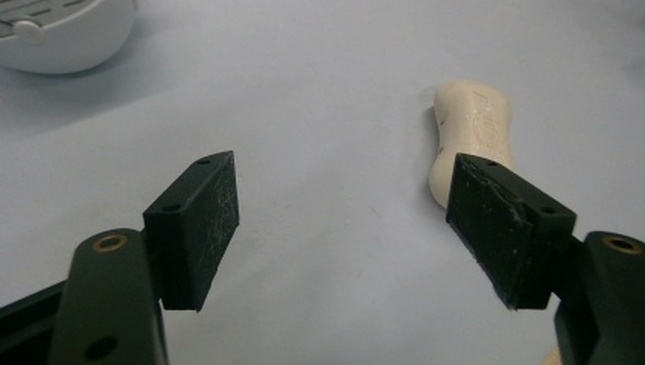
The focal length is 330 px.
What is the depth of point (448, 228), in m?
0.189
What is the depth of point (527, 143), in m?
0.233
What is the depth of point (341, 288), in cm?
16.3
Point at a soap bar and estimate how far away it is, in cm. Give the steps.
Location: (470, 105)
Edge pixels: (440, 144), (508, 144)
Size in the image = 508 − 440 = 68 px
Real size ≈ 3.7 cm
Depth = focal length × real size / size in the image = 330 × 3.7 / 68 = 18.0 cm
